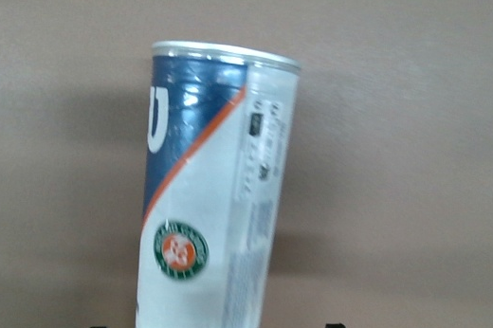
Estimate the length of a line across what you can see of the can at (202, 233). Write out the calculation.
Real size ≈ 6.4 cm
Edge pixels: (142, 230), (272, 238)
Size in the image = √((272 − 142)² + (238 − 230)²) = 130 px
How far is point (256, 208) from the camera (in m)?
0.170
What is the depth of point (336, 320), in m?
0.257
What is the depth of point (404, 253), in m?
0.241
